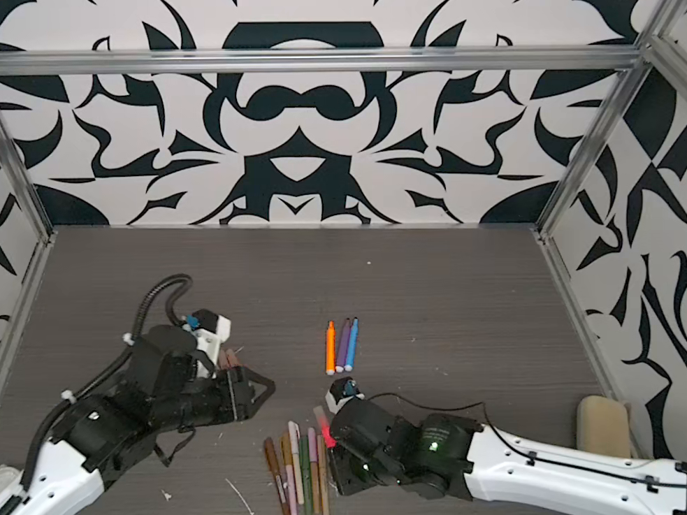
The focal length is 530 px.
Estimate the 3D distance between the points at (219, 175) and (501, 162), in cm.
61.2
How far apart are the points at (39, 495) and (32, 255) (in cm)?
89.5
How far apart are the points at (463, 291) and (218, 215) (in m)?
0.576
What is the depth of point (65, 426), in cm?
52.5
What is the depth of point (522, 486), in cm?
50.8
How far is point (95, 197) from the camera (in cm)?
120.6
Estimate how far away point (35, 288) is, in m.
1.176
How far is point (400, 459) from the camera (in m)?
0.594
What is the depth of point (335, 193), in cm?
121.5
